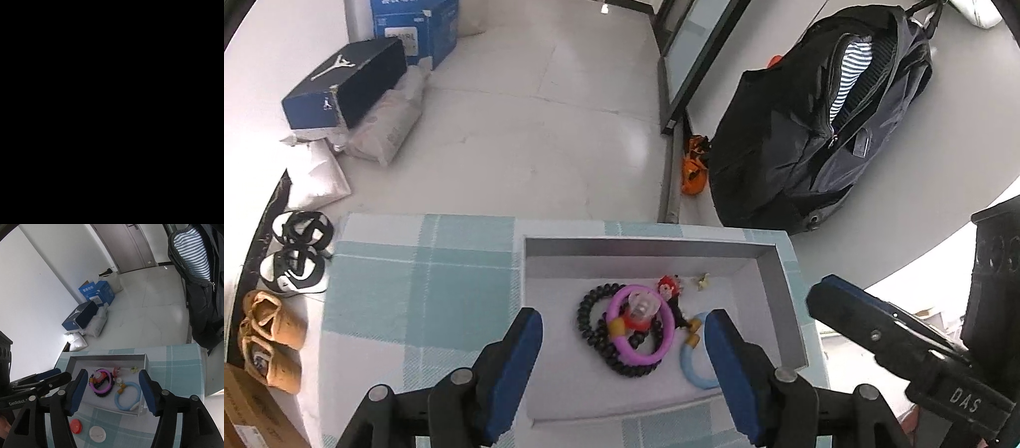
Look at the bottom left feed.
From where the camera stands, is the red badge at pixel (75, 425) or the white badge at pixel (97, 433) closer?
the white badge
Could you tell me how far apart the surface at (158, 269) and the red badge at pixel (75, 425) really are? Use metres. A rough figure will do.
approx. 2.19 m
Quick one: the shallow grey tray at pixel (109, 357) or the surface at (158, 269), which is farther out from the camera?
the surface at (158, 269)
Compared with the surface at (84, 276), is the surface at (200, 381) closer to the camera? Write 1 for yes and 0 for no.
1
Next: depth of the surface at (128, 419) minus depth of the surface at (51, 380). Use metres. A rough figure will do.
approx. 0.03 m
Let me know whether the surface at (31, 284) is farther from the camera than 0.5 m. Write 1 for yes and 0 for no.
1
